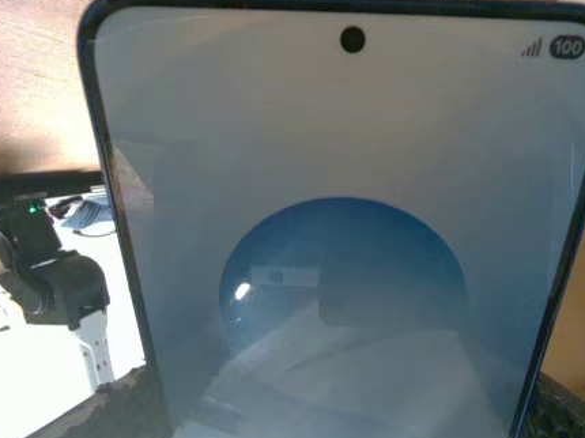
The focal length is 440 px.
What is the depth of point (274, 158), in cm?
6.9
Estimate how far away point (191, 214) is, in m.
0.073
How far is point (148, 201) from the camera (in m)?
0.072
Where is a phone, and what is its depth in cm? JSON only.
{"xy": [354, 140], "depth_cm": 6.8}
